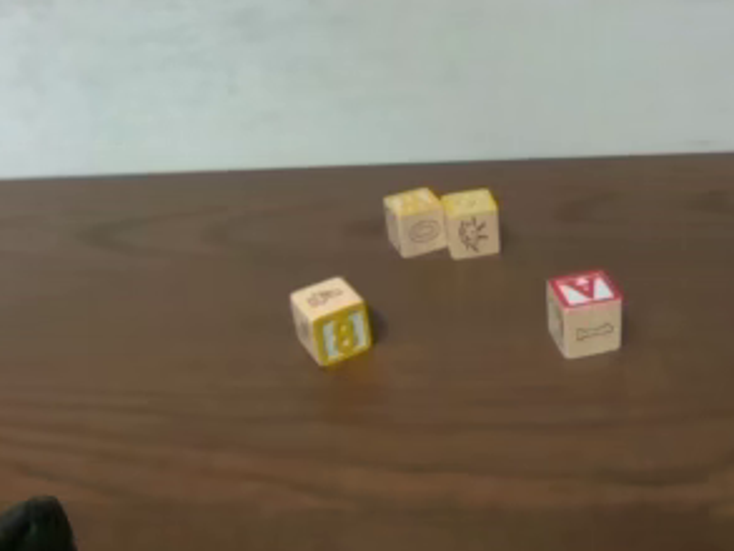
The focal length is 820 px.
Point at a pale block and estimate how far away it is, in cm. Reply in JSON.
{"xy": [582, 294], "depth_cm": 38.6}
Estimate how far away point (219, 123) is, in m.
0.62
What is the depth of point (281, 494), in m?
0.34
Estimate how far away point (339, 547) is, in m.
0.31
